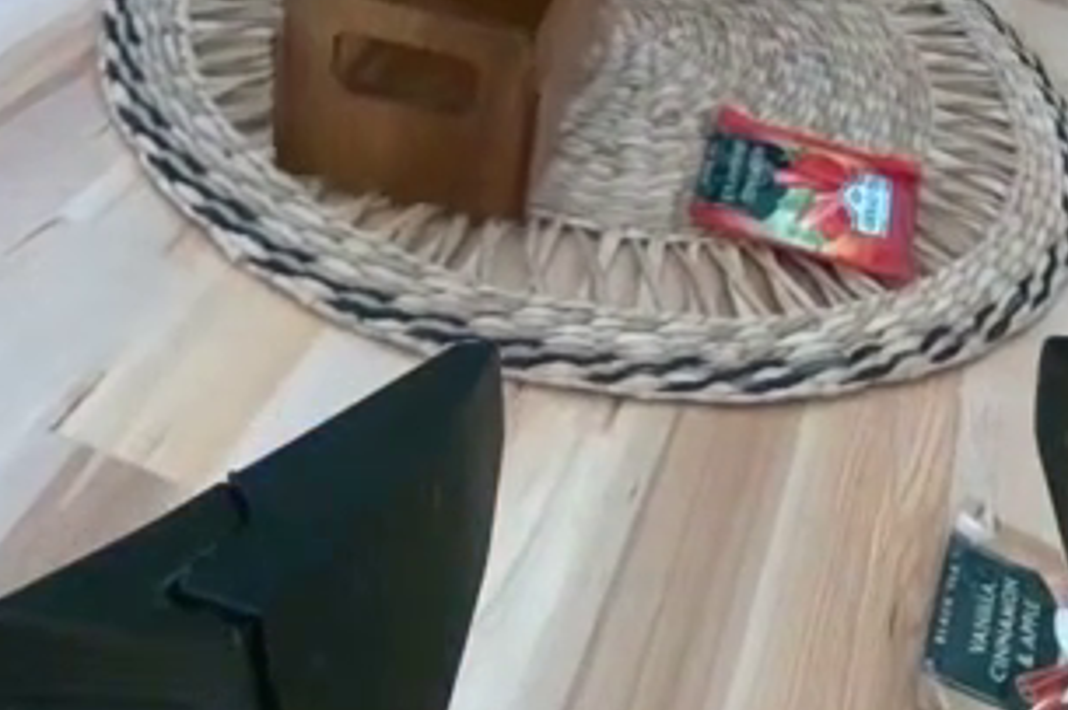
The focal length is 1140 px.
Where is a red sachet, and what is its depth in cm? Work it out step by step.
Pixel: (803, 194)
Edge pixels: (704, 164), (913, 224)
Apparent size = √((913 − 704)² + (224 − 164)²) = 217 px
Physical size ≈ 7.4 cm
Distance = focal length × physical size ÷ apparent size = 1140 × 7.4 ÷ 217 = 38.9 cm
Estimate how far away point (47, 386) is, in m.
0.279
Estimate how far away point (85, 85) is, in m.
0.368
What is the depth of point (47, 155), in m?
0.340
